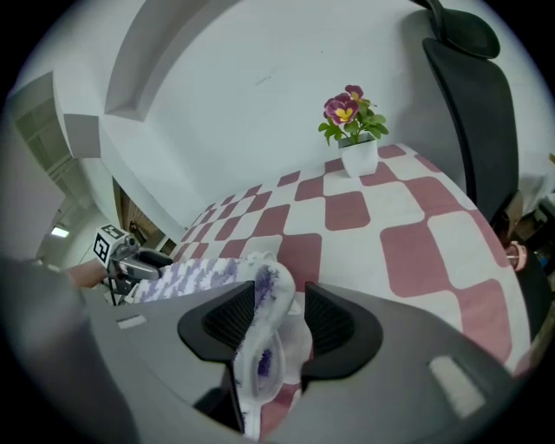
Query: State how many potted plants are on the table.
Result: One potted plant.
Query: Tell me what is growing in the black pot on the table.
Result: The pot is white; it holds pansy-like flowers.
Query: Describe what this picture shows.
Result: A gripper holds a white and purple cloth over a checkered tabletop with a potted flowering plant, while a dark office chair stands nearby and another gripper is visible at the left.
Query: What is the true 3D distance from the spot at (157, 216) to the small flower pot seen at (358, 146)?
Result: 36.9 in.
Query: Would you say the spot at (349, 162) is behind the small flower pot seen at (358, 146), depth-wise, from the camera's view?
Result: Yes.
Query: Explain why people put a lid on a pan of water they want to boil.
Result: A lid traps heat and steam, so the water boils sooner.
